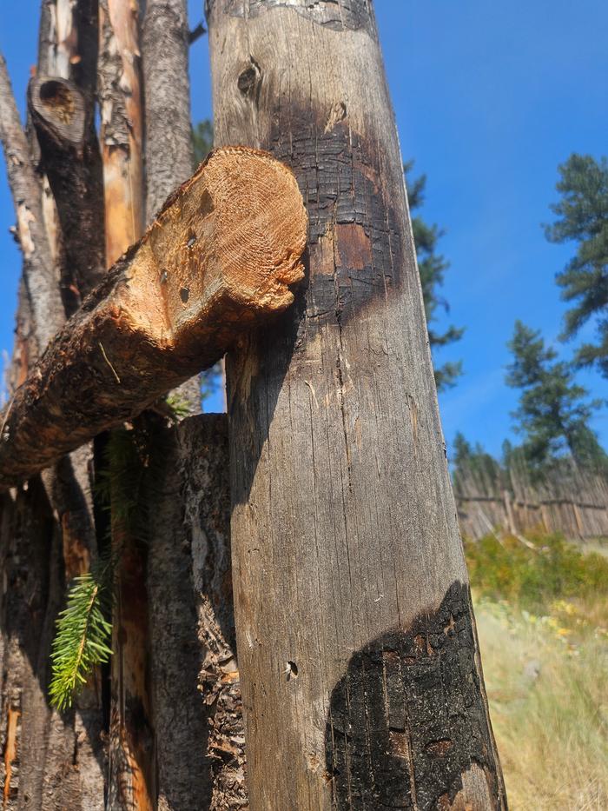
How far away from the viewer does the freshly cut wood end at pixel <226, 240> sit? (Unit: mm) 807
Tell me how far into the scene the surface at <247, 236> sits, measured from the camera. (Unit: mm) 804
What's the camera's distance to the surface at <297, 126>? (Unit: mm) 867
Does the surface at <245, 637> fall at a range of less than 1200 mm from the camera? yes
